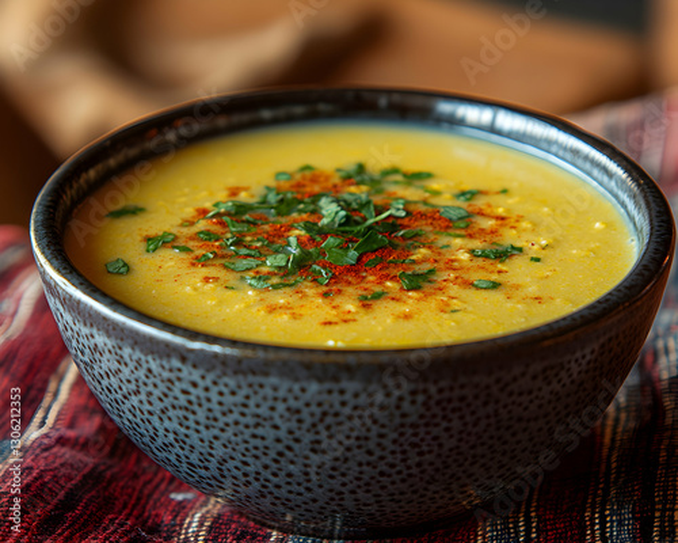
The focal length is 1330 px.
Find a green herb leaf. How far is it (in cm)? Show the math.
Position in the image: (496, 253)
Edge pixels: (471, 253), (521, 251)
Apparent size = √((521 - 471)² + (253 - 251)²) = 50 px
Real size ≈ 1.3 cm
Distance = focal length × real size / apparent size = 1330 × 1.3 / 50 = 34.6 cm
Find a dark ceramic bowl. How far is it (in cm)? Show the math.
Position in the image: (357, 399)
Edge pixels: (64, 334), (639, 350)
Apparent size = √((639 - 64)² + (350 - 334)²) = 575 px
Real size ≈ 12.9 cm
Distance = focal length × real size / apparent size = 1330 × 12.9 / 575 = 29.8 cm
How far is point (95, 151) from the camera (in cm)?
38.1
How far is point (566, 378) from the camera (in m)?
0.295
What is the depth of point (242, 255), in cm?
34.8
